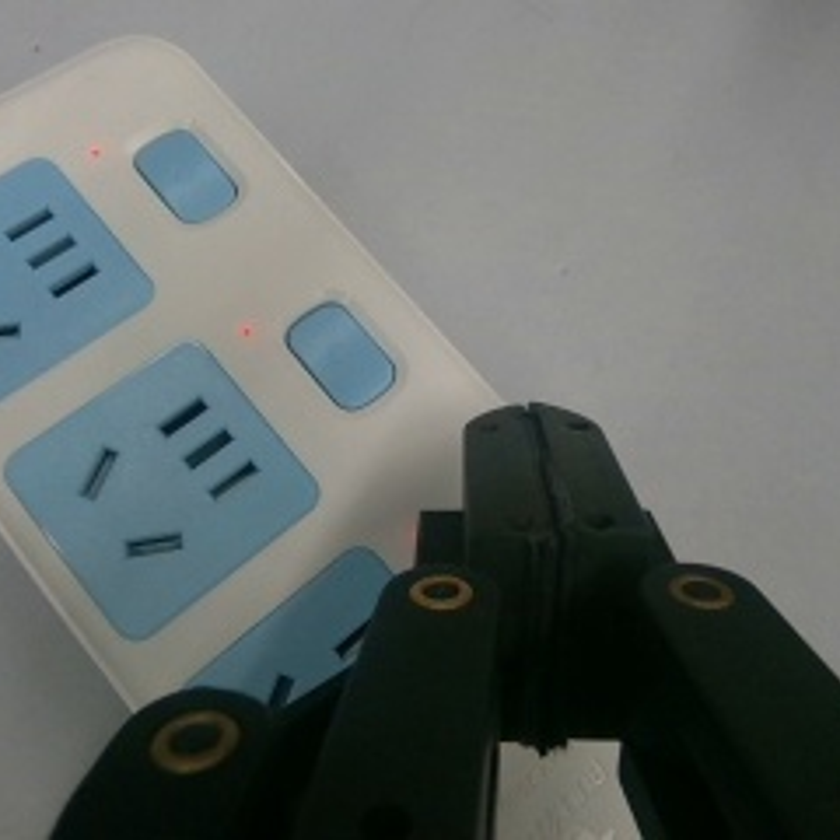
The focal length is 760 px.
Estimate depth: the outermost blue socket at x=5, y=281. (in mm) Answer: 119 mm
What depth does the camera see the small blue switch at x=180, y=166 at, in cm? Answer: 12.9 cm
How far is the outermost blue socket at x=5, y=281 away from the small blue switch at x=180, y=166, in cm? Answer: 3.4 cm
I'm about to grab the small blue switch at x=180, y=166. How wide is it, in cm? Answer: 1.1 cm
